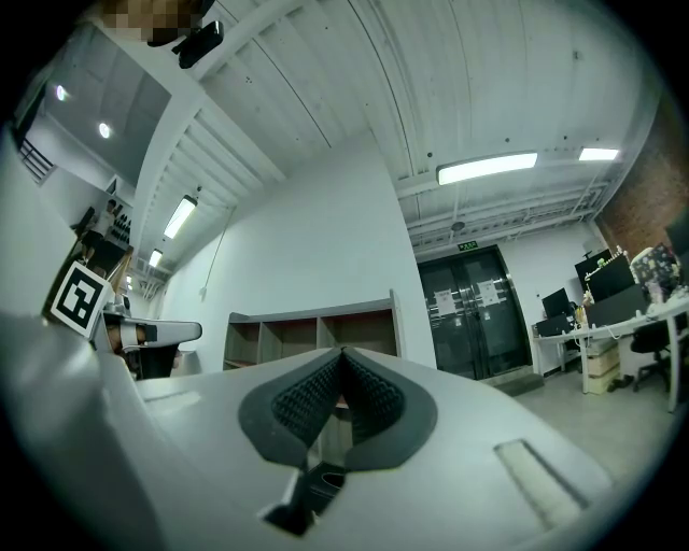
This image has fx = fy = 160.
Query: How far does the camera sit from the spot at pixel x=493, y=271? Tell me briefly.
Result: Roughly 2.50 meters from the viewpoint.
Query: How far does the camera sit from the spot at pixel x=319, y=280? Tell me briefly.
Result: Roughly 0.76 meters from the viewpoint.
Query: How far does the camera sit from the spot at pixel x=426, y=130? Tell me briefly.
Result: Roughly 1.18 meters from the viewpoint.
